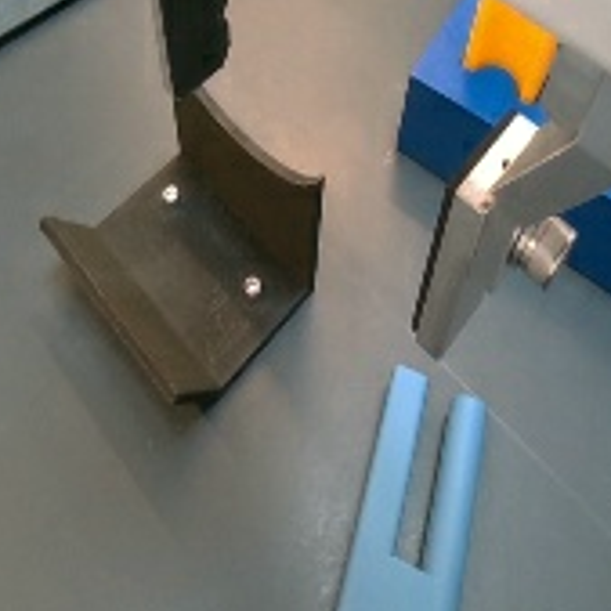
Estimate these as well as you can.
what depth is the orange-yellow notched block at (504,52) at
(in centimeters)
35.8 centimeters

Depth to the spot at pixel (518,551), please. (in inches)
11.4 inches

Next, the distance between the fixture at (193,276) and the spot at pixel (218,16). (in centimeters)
18.8 centimeters

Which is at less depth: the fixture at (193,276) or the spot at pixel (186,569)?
the spot at pixel (186,569)

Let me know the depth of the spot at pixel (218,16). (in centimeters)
16.3 centimeters

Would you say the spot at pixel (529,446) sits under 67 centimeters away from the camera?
yes

